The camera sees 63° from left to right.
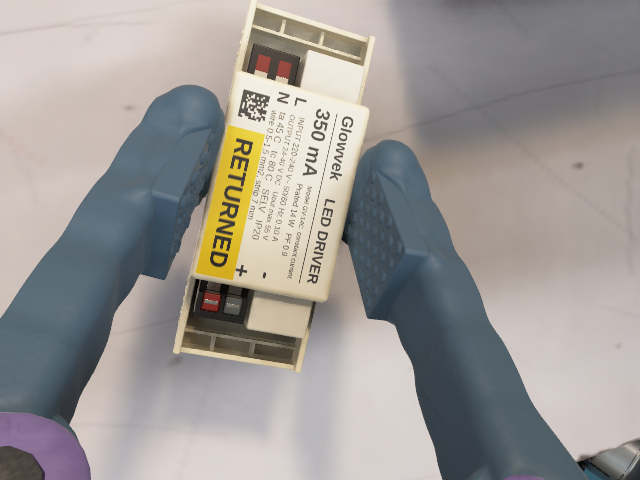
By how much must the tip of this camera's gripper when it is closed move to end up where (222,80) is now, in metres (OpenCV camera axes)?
(-0.024, -0.036, 0.044)

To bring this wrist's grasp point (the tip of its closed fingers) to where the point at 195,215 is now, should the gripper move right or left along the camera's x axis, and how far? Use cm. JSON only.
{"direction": "left", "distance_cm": 3.4}

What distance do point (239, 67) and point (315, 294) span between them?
0.203 feet

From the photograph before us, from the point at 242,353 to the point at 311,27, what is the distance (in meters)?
0.092

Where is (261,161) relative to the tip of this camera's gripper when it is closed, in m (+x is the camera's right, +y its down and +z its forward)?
(-0.005, 0.000, -0.008)

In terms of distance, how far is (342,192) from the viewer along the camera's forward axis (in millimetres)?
131

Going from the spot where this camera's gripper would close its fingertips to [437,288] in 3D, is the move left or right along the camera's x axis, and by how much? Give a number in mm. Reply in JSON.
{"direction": "right", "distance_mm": 32}

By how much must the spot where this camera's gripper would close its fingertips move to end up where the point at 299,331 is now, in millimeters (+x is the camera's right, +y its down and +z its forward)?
(4, 42, 0)

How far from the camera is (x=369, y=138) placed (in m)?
0.191

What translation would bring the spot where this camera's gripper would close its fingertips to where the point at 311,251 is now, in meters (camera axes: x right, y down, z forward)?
(0.007, 0.022, -0.004)

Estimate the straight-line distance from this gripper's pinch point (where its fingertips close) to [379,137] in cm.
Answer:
6.8

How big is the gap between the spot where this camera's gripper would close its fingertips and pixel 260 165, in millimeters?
10

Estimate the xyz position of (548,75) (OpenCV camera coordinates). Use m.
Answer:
(0.090, -0.064, 0.205)

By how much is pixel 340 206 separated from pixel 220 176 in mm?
30

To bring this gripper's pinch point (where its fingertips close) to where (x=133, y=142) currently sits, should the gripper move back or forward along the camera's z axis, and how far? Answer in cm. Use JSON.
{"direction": "back", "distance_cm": 3.0}

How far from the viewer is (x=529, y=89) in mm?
203

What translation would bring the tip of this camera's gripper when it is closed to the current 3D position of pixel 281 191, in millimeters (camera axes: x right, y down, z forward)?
(0, 7, -7)

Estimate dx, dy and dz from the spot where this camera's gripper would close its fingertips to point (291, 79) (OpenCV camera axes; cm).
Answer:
(0.2, -2.2, 0.0)

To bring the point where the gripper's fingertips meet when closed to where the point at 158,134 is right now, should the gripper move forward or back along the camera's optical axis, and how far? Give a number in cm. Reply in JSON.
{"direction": "back", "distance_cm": 2.6}

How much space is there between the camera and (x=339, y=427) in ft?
0.641
